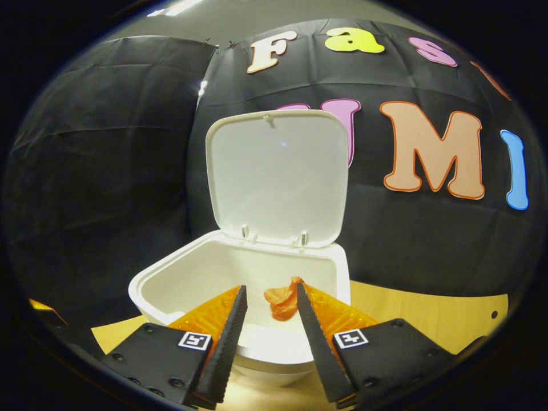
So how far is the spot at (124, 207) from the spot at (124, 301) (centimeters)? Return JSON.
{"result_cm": 53.9}
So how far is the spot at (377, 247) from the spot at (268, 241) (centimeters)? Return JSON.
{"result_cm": 42.4}
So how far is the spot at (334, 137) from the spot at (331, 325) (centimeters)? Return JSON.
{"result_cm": 25.0}
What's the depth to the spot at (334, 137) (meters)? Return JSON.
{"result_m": 0.241}
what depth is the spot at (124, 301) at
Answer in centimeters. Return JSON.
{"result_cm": 57.6}
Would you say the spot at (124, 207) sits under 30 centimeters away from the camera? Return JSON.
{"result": false}
